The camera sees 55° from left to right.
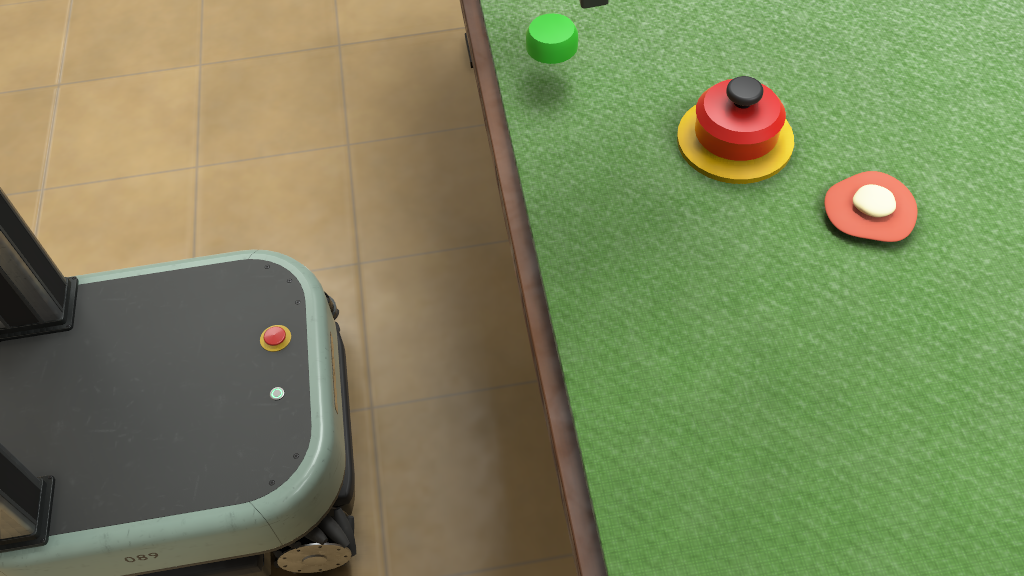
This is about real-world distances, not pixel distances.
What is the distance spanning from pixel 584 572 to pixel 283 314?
2.847 feet

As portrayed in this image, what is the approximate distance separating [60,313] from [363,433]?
0.52 meters

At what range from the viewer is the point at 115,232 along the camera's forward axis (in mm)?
1971

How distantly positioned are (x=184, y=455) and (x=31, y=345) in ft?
1.10

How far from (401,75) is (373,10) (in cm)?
24.2

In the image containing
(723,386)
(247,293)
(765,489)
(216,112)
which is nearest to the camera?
(765,489)

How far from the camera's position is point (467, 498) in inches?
63.41

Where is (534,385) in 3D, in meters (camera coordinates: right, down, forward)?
(0.040, 0.172, 1.728)

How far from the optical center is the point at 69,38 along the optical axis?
7.618 ft

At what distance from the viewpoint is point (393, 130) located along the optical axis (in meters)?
2.10

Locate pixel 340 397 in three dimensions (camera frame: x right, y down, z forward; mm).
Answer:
(-270, 172, 1541)

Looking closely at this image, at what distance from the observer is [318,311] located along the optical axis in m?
1.53

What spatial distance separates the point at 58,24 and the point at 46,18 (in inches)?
1.70

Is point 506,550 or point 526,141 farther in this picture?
point 506,550

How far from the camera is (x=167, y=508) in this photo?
1.34m

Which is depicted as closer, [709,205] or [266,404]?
[709,205]

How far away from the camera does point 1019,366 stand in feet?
2.82

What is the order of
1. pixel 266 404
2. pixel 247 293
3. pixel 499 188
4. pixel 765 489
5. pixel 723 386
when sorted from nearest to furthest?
pixel 765 489, pixel 723 386, pixel 499 188, pixel 266 404, pixel 247 293

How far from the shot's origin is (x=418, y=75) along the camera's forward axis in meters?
2.20

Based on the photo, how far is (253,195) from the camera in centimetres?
201.2

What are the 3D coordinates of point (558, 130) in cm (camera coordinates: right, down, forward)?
(5.0, -16.8, 104.6)

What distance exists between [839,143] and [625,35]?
0.28 meters

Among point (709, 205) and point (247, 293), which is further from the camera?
point (247, 293)
